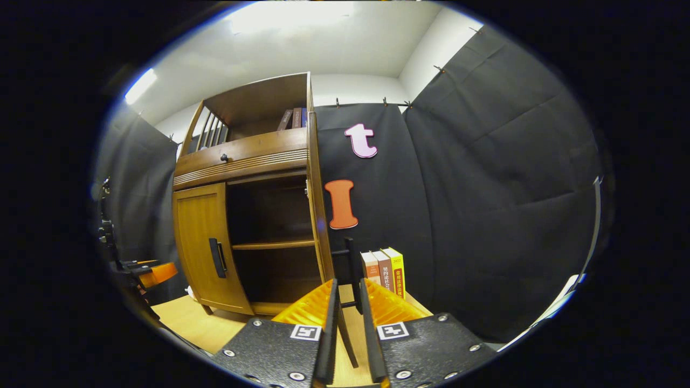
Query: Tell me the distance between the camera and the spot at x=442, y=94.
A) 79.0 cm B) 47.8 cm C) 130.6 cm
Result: A
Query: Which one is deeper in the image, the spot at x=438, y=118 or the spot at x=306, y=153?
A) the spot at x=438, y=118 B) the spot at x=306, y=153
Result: A
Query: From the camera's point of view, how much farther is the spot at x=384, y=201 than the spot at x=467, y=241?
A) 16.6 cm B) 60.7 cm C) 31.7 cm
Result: C
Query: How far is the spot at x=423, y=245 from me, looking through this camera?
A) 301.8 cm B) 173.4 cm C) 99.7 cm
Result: C
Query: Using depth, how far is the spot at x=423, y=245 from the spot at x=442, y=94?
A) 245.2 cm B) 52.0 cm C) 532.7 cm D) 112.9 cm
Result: D
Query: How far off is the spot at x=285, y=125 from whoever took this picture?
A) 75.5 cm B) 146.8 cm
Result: A
